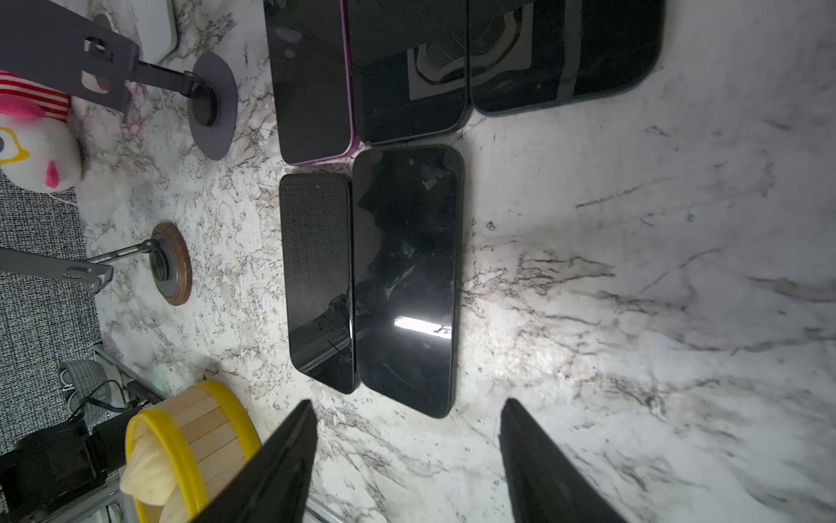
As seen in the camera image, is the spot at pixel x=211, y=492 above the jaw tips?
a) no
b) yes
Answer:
a)
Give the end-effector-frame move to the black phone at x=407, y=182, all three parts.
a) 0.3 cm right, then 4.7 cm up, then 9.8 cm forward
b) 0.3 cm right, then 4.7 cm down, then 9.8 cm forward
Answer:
a)
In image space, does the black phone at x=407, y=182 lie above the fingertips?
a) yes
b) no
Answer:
a)
